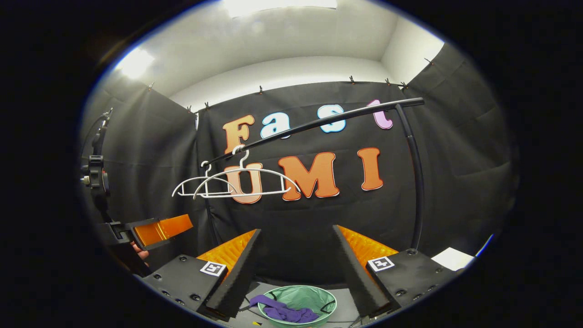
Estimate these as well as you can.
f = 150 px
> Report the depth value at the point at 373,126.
961 millimeters
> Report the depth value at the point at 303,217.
919 millimeters
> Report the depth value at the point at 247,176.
1025 millimeters
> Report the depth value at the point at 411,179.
851 millimeters
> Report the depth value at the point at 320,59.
1516 millimeters
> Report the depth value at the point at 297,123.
1035 millimeters
